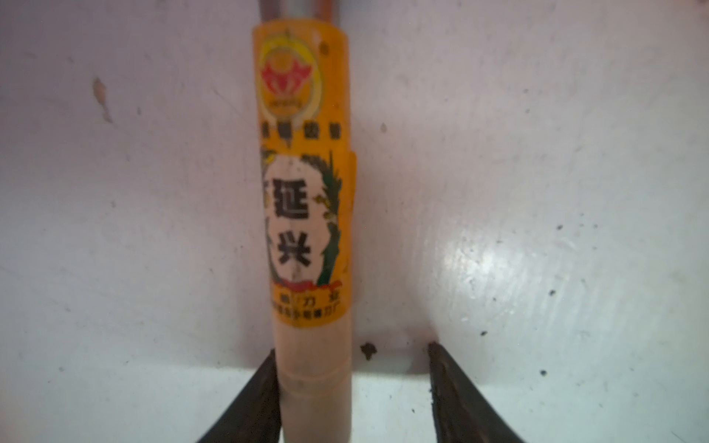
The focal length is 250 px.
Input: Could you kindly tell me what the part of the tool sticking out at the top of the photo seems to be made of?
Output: It seems to be made of metal.
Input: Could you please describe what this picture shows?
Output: A tool handle with a yellow-orange label bearing Chinese characters lies on a pale, speckled surface, with two dark gripper fingertips at the bottom edge.
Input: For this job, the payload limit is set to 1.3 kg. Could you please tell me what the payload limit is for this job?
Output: 1.3 kg
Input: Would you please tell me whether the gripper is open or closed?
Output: The gripper is open.
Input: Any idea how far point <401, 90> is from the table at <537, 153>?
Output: About 4.0 cm
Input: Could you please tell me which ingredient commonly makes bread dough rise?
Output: Yeast
